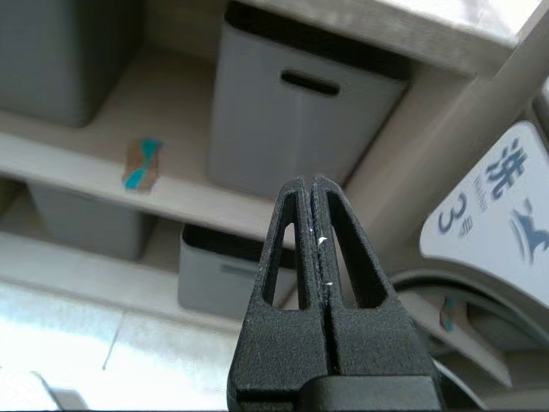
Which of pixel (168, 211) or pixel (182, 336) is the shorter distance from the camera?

Pixel (168, 211).

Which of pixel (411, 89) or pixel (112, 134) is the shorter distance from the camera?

Pixel (411, 89).

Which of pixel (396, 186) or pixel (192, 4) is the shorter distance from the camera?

Pixel (396, 186).

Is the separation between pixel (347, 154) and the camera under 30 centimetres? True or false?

False.

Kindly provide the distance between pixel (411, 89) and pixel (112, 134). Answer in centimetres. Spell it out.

Fifty-three centimetres.

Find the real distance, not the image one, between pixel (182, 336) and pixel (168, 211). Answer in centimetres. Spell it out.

Forty-six centimetres.

